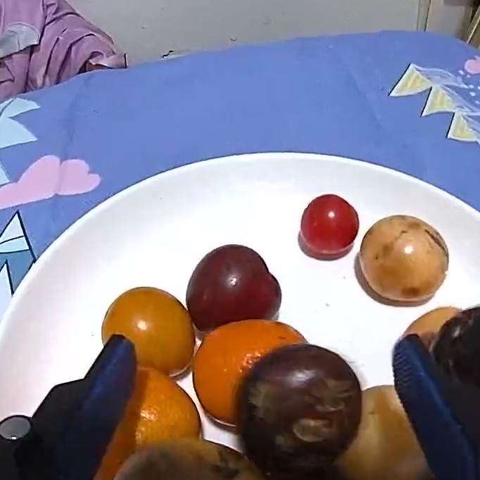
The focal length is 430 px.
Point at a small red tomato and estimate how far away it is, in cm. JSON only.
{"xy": [329, 224], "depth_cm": 21.3}
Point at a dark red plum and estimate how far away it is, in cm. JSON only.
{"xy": [232, 288], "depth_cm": 16.9}
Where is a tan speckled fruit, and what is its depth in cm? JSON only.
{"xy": [402, 258], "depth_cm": 18.7}
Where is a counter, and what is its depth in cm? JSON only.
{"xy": [200, 100], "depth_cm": 34.8}
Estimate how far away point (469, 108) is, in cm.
35.7
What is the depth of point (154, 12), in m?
1.06
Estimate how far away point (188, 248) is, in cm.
22.1
